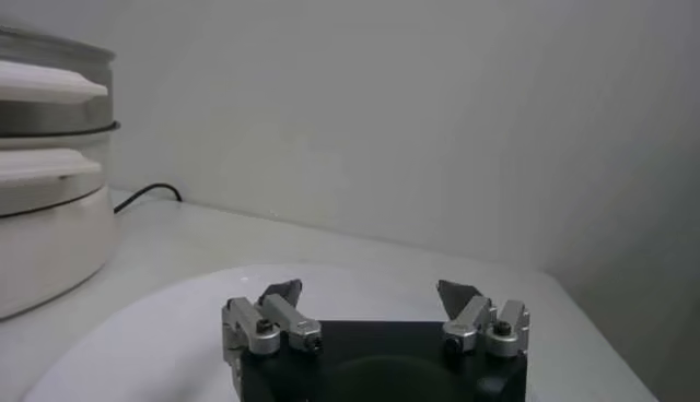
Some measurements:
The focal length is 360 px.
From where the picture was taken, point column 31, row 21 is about 23.9 in away.
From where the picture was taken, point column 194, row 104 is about 22.7 in away.
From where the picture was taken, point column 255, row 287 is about 13.8 in away.
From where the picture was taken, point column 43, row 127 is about 10.5 in away.
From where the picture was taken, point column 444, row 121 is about 20.1 in away.
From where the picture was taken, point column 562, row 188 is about 20.0 in away.
